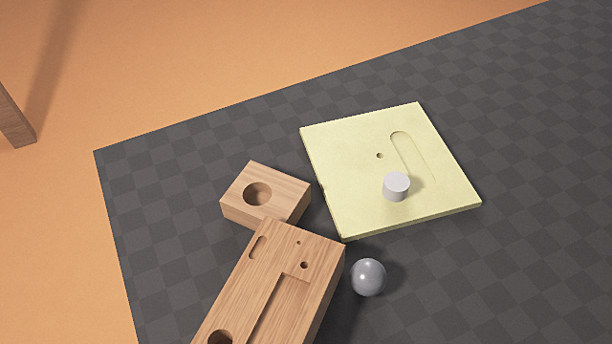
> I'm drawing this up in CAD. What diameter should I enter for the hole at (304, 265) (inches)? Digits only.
0.3
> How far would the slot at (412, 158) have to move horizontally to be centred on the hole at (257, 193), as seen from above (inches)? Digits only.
8.2
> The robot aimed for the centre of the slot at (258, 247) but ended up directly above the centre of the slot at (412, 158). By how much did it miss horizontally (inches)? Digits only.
9.5
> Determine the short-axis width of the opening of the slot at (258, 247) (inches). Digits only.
0.4
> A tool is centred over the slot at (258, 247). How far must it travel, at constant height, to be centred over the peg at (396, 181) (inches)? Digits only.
7.3
